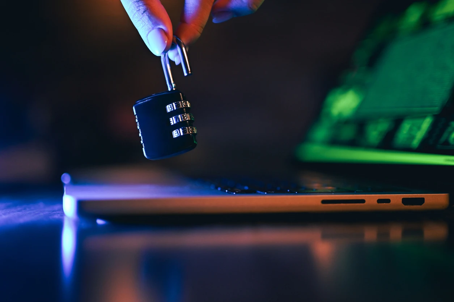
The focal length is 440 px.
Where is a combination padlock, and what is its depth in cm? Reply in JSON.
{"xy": [167, 115], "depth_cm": 25.3}
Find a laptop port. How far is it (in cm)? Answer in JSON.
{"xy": [342, 201], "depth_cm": 24.8}
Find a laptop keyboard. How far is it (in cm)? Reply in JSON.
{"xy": [293, 186], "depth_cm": 27.4}
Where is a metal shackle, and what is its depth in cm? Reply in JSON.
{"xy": [182, 59], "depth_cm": 26.8}
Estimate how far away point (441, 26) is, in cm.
36.8
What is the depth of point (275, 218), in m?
0.254
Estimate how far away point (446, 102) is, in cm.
34.5
